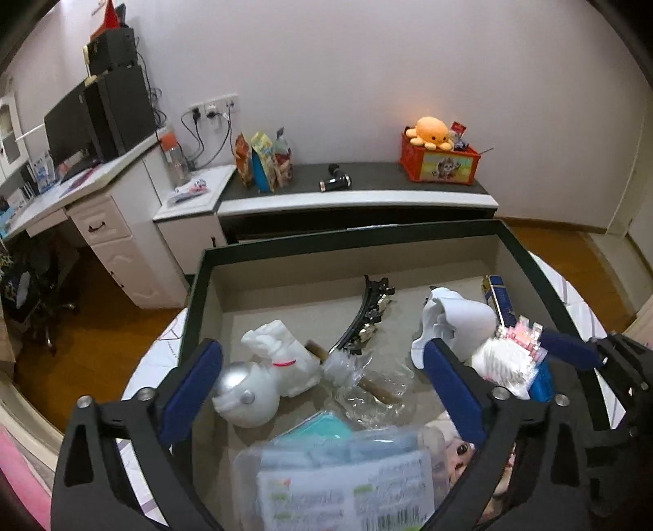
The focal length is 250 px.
the surface at (163, 305) vs the surface at (441, 294) depth delta - 35.7 inches
the surface at (154, 366) z distance from camera - 7.0 inches
camera-to-surface at (383, 158) distance - 44.2 inches
sensor-to-surface at (327, 287) distance - 8.8 inches
direct distance the surface at (327, 287)–the surface at (441, 294) - 4.0 inches
the surface at (243, 172) observed depth - 38.0 inches
the surface at (441, 73) depth from viewpoint - 30.8 inches
